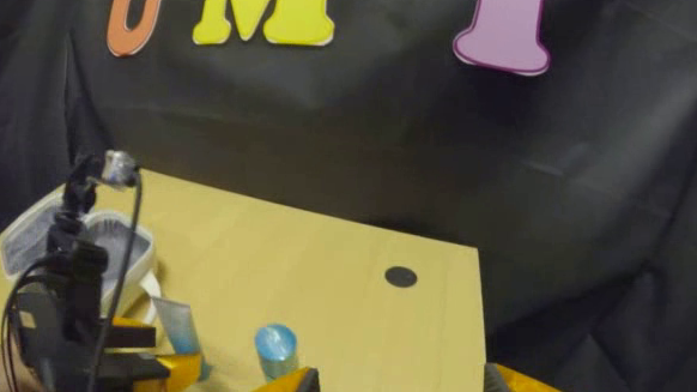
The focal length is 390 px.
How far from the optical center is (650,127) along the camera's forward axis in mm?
564

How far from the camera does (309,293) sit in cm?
58.8

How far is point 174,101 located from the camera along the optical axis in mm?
791

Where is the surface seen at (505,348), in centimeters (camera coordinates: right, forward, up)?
(40.1, 88.0, -43.9)

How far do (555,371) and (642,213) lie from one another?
1.920 ft

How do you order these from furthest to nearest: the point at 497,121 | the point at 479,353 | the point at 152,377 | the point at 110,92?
the point at 110,92, the point at 497,121, the point at 479,353, the point at 152,377

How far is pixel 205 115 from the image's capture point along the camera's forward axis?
78.2cm

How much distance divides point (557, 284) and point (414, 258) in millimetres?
348

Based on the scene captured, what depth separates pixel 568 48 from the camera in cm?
55.5

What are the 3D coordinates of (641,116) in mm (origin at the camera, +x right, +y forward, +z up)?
(527, 564, 186)

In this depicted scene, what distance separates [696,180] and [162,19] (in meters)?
1.191

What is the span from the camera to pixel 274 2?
25.33 inches

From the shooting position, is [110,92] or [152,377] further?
[110,92]

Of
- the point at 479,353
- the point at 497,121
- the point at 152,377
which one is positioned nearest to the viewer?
the point at 152,377

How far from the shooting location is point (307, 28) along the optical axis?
2.119ft

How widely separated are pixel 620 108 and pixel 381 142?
45.1cm

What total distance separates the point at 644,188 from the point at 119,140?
1.209m

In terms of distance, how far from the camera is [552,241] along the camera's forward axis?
0.713 metres

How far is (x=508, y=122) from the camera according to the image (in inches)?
25.04

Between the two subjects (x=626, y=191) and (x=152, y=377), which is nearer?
(x=152, y=377)

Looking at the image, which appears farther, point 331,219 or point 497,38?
point 331,219

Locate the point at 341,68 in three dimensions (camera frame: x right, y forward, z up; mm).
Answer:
(-16, 661, 255)

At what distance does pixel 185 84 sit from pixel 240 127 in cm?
17.8
